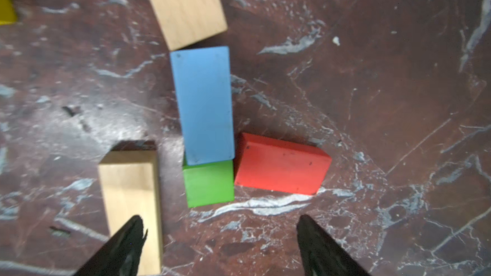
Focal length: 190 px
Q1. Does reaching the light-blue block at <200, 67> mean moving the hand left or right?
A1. Left, no doubt.

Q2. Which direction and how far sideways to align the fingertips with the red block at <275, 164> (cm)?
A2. 3.4 cm right, more or less.

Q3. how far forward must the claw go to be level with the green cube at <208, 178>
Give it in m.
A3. 0.025 m along the approach axis.

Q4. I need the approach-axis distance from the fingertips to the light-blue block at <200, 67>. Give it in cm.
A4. Around 3.1 cm to go.

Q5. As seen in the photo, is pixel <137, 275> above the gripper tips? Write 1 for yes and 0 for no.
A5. 0.

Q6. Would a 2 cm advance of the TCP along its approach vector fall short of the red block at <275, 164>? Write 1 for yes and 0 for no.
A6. 1

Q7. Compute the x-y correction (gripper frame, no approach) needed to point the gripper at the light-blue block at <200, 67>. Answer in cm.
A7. Shift 1.0 cm left and 6.7 cm up.

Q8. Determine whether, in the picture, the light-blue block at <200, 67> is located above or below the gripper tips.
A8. In the picture, the light-blue block at <200, 67> is above the gripper tips.

